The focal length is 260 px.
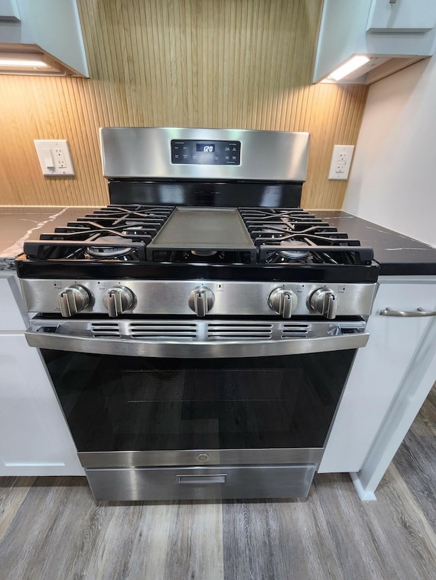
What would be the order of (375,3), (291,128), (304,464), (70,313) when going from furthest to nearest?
(291,128)
(304,464)
(375,3)
(70,313)

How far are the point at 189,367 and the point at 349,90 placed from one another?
118 cm

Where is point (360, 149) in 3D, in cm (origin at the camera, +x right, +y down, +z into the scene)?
(58, -57, 106)

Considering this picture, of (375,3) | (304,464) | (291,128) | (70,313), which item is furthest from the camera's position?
(291,128)

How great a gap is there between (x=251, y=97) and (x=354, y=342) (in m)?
0.96

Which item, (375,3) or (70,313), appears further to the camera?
(375,3)

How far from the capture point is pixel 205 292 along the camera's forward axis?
552 mm

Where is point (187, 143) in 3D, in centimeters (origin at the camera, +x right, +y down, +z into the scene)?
(-11, -54, 97)

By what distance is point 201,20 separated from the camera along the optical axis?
2.97ft

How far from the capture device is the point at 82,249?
61 centimetres

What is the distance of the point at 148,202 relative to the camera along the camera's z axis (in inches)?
41.4

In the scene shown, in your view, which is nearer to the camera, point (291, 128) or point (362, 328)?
point (362, 328)

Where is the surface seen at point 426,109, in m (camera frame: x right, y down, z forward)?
(0.61, -0.53, 0.77)

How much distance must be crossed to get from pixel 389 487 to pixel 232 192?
50.8 inches

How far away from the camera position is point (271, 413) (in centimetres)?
73

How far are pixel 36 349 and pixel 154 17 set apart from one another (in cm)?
113

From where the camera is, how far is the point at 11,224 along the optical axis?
829 mm

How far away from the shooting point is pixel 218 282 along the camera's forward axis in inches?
22.3

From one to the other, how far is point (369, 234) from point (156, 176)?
30.5 inches

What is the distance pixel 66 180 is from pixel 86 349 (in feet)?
2.76

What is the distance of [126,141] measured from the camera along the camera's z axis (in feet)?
3.17

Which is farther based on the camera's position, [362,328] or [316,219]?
[316,219]

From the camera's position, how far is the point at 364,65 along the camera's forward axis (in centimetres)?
86
